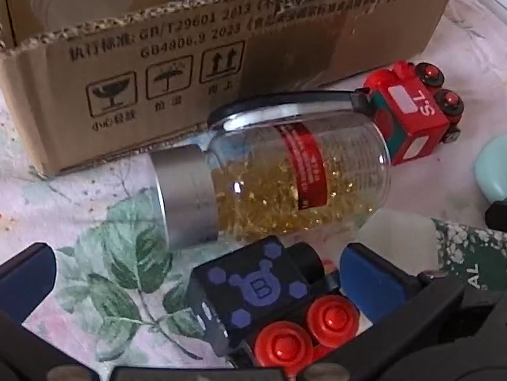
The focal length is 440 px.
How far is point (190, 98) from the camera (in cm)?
19.0
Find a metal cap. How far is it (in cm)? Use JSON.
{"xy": [184, 182], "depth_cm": 15.0}
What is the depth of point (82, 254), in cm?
17.2
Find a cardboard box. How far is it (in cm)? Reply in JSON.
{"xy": [103, 89], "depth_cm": 16.2}
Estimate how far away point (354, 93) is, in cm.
20.6
